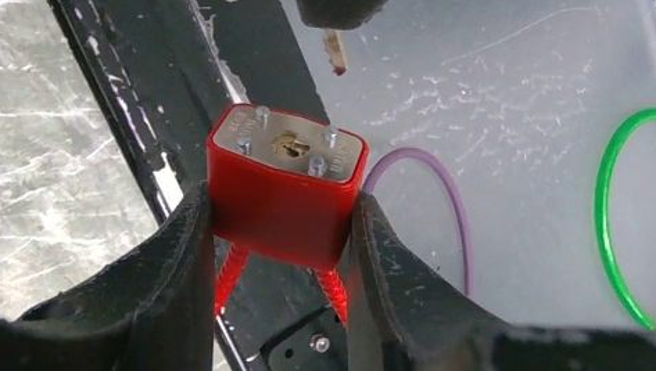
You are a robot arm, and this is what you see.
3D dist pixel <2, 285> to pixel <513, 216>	37cm
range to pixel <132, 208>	34cm
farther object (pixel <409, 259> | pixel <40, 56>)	pixel <40, 56>
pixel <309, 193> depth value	12cm
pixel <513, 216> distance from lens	49cm
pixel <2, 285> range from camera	31cm
